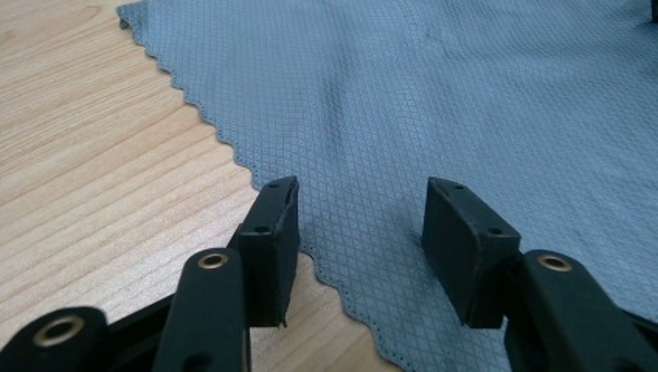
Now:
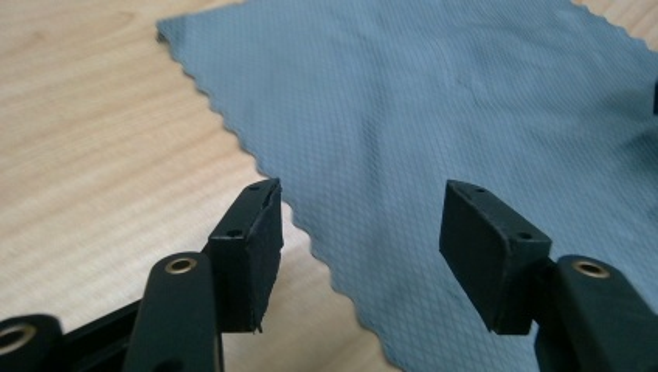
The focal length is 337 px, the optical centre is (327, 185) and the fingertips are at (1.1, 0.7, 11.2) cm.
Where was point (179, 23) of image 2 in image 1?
[141, 8]
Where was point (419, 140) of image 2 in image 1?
[385, 96]
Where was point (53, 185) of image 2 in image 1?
[16, 171]
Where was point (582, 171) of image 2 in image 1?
[565, 111]
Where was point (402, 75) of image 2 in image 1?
[368, 35]
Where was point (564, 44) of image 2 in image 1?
out of view
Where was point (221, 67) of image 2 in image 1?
[183, 46]
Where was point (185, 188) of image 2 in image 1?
[146, 164]
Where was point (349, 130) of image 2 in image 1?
[311, 92]
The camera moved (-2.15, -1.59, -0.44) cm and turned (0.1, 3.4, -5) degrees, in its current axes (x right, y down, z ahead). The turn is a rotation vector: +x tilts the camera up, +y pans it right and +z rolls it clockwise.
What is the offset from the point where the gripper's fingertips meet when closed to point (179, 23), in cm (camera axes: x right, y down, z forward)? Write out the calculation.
In image 1: (141, 8)
Lens distortion: small
Without the rotation = (141, 8) rotated by (-0.1, -3.4, 5) degrees = (131, -14)
Parallax in x = 131 − 179 = -48 px
Pixels from centre = 131 − 327 = -196 px
Depth = (focal length × move right − pixels from centre × move ahead) / parallax = (337 × (-2.15) − (-196) × (-0.44)) / (-48) = (-724.55 − 86.24) / (-48) = -810.79 / (-48) = 16.9 cm
Right of the camera = (x − centre x) × depth / focal length = (179 − 327) × 16.9 / 337 = -7.4 cm
Down from the camera = (y − centre y) × depth / focal length = (23 − 185) × 16.9 / 337 = -8.1 cm
From the fingertips = (right, down, depth) − fingertips = (-7.4, -8.1, 16.9) − (1.1, 0.7, 11.2) = (-8.5, -8.8, 5.7) cm
Would closing now pinch that exact spot? no
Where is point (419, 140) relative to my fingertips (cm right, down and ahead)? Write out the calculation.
In image 1: (385, 96)
Lens distortion: small
Without the rotation = (385, 96) rotated by (-0.1, -3.4, 5) degrees = (372, 102)
Parallax in x = 372 − 419 = -47 px
Pixels from centre = 372 − 327 = 45 px
Depth = (focal length × move right − pixels from centre × move ahead) / parallax = (337 × (-2.15) − 45 × (-0.44)) / (-47) = (-724.55 − (-19.8)) / (-47) = -704.75 / (-47) = 15.0 cm
Right of the camera = (x − centre x) × depth / focal length = (419 − 327) × 15.0 / 337 = 4.1 cm
Down from the camera = (y − centre y) × depth / focal length = (140 − 185) × 15.0 / 337 = -2.0 cm
From the fingertips = (right, down, depth) − fingertips = (4.1, -2.0, 15.0) − (1.1, 0.7, 11.2) = (3.0, -2.7, 3.8) cm
Would closing now pinch that exact spot? no
